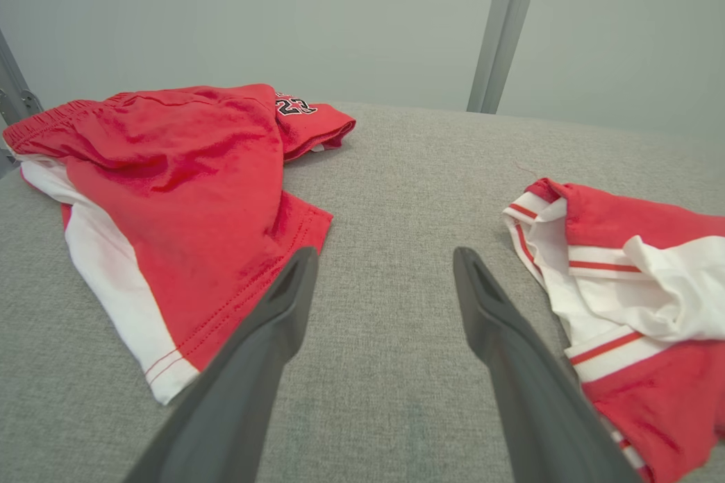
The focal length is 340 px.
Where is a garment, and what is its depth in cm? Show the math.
Position in the image: (157, 162)
Endpoints: (78, 270), (339, 111)
Span in the image = √((339 − 78)² + (270 − 111)²) = 306 px
Physical span ≈ 21.9 cm
Distance = focal length × physical span / span in the image = 340 × 21.9 / 306 = 24.3 cm
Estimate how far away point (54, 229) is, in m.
0.21
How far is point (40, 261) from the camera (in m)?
0.20
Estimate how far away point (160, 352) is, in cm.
15.1
